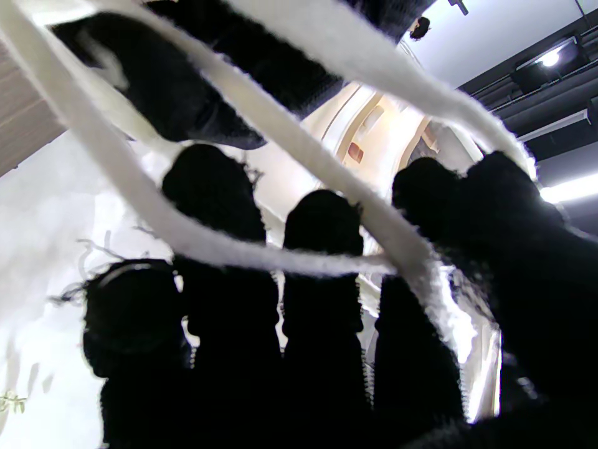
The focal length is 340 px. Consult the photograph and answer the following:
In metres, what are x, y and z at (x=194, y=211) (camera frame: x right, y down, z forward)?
(-0.023, -0.003, 0.074)

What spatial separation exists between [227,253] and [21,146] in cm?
39.9

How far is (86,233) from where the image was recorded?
1.322ft

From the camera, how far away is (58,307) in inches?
14.53

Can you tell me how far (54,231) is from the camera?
0.38 m

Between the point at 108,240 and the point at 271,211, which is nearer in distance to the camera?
the point at 108,240

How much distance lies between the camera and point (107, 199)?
0.43m

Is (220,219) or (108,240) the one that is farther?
(108,240)

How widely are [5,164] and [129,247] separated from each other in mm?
154

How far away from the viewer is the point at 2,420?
12.51 inches

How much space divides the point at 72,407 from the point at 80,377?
0.099 ft

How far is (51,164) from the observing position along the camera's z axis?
39.4 cm

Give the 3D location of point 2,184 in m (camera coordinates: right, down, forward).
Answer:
(-0.326, -0.044, 0.359)

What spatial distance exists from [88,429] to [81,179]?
0.942 ft

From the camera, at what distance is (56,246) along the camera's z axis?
380 millimetres

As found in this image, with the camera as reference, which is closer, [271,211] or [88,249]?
[88,249]

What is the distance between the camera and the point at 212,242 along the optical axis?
7.4cm

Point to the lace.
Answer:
(291, 261)
